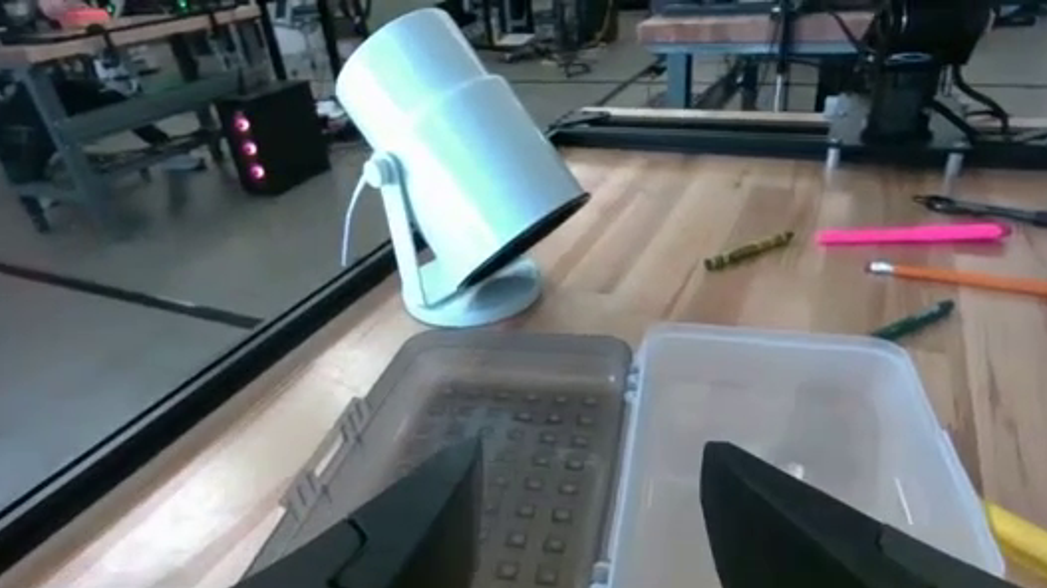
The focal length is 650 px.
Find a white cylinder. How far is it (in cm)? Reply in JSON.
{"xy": [436, 112], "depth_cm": 37.7}
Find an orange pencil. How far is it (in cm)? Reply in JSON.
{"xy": [1028, 287], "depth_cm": 42.5}
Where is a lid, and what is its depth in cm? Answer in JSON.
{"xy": [811, 398], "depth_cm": 35.0}
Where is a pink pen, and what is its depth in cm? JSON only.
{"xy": [952, 231], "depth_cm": 49.3}
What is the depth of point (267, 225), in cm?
327.2
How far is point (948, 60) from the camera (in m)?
0.59
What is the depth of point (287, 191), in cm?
368.4
